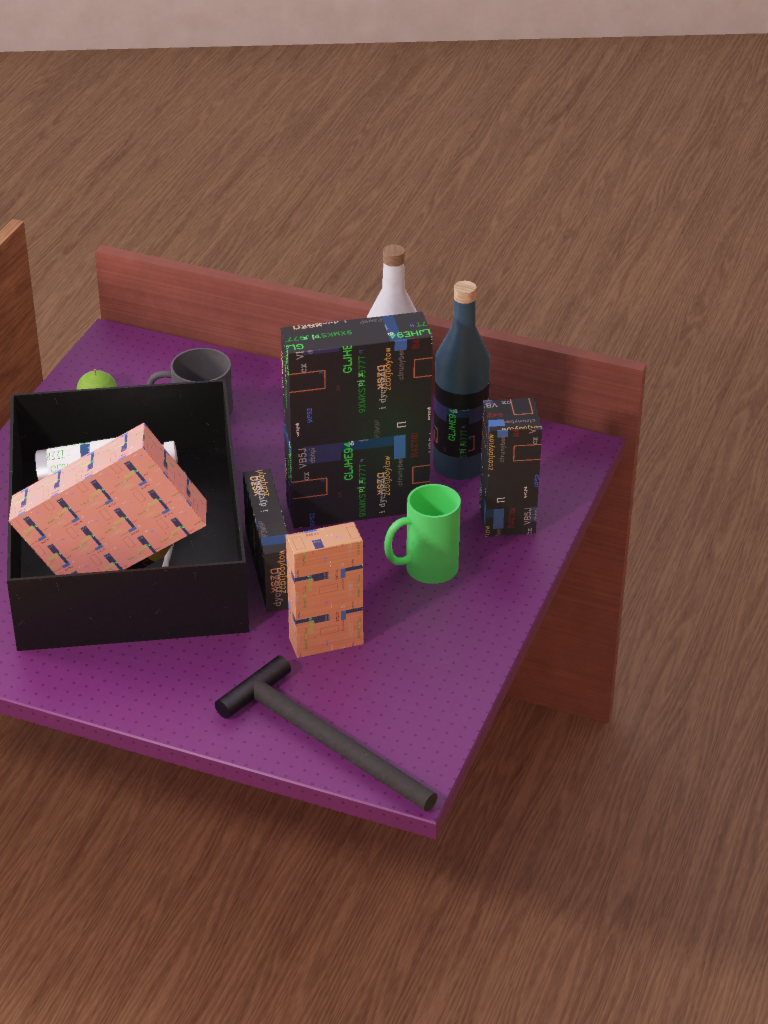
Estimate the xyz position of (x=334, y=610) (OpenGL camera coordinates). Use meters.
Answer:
(-0.063, -0.125, -2.695)

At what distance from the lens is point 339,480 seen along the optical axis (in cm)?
289.1

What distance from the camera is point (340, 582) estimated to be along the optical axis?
2668 mm

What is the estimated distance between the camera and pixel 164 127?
16.511 ft

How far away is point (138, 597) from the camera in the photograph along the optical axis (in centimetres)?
270.4

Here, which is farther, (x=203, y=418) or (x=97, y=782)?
(x=97, y=782)

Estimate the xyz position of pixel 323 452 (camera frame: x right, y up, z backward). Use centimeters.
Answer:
(-8.1, 8.0, -285.5)

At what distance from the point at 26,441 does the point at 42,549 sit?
0.341m

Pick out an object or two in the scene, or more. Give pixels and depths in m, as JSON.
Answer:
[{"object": "hammer", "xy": [319, 730], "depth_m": 2.594}]

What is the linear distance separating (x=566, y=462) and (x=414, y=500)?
32.1cm

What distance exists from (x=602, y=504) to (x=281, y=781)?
34.09 inches

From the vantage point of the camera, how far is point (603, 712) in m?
3.483

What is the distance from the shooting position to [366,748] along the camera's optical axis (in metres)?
2.571

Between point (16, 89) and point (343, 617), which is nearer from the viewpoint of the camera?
point (343, 617)

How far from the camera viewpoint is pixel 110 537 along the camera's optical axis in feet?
8.901

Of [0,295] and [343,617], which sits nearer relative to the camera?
[343,617]

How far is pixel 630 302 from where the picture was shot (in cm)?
446.1

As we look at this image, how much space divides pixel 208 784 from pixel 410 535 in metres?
0.770
